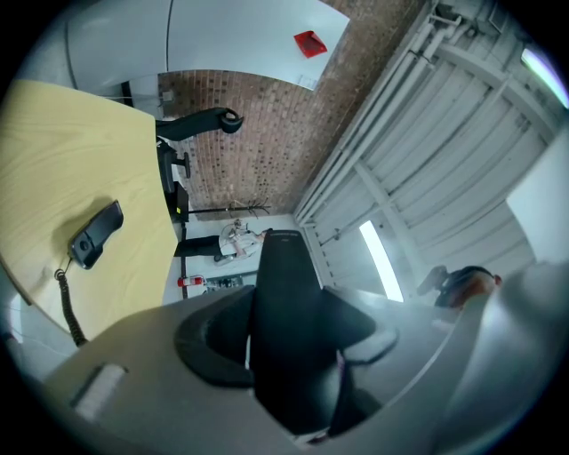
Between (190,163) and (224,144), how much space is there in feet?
1.625

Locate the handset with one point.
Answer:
[96, 235]

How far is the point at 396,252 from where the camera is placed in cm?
137.7

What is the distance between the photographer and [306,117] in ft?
4.092

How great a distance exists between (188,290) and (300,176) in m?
2.822

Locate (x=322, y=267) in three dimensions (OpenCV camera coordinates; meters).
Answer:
(0.760, 0.930, 2.681)

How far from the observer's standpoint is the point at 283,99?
1.015 meters

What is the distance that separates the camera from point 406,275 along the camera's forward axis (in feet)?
4.110

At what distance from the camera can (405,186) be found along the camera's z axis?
119.7 cm

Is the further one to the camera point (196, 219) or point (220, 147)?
point (196, 219)

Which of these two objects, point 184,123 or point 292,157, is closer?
point 184,123

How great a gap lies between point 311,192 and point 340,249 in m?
1.189

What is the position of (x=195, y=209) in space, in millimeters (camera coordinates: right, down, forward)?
(-1648, -247, 2153)

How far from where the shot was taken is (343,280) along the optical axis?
7.646 ft

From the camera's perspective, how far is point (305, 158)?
1819mm

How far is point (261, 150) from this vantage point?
1523 mm

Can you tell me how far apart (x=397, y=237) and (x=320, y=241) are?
1.761m

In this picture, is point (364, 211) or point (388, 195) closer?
point (388, 195)
